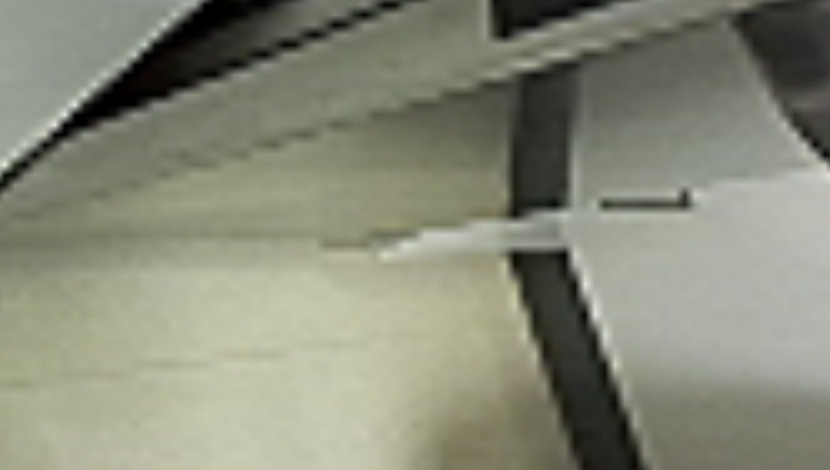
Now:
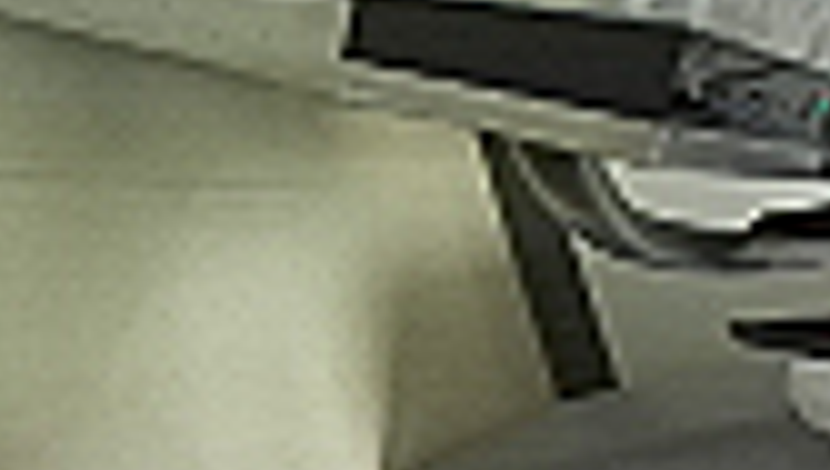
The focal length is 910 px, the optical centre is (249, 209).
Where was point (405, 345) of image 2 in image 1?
out of view
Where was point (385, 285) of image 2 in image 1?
[426, 440]
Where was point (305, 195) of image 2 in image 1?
[342, 352]
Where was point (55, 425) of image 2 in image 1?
out of view
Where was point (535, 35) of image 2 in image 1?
moved
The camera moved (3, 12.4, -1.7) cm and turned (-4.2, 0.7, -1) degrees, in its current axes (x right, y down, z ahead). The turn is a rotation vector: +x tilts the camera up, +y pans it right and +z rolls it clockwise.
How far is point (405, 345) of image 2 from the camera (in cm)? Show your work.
In image 1: out of view, so can't triangulate
Estimated depth ≈ 127.3 cm
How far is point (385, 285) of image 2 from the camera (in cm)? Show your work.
In image 1: (426, 440)
Lens distortion: small
Without the rotation = (426, 440) rotated by (4.2, -0.7, 1) degrees = (408, 373)
Shift in y = 373 - 285 = 88 px
Pixels from centre = 373 - 209 = 164 px
Depth = (focal length * move down - pixels from centre * move ahead) / shift = (910 * 12.4 - 164 * (-1.7)) / 88 = (11284 - (-278.8)) / 88 = 11562.8 / 88 = 131.4 cm
